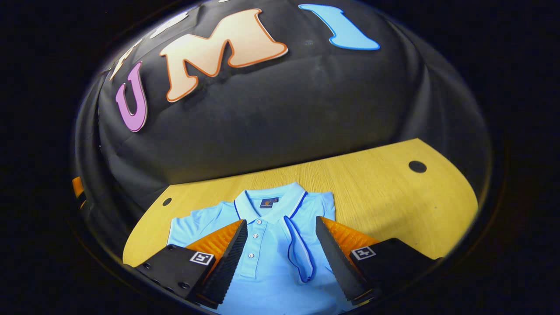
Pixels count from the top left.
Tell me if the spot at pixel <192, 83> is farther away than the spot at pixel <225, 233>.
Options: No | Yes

Yes

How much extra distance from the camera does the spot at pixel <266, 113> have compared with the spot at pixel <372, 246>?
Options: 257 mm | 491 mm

257 mm

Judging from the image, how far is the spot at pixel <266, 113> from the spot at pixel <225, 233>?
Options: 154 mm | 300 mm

300 mm

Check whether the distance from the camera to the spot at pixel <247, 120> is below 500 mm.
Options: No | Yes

Yes

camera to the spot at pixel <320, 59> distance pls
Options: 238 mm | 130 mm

238 mm

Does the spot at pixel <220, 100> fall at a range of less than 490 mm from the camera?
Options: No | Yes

Yes

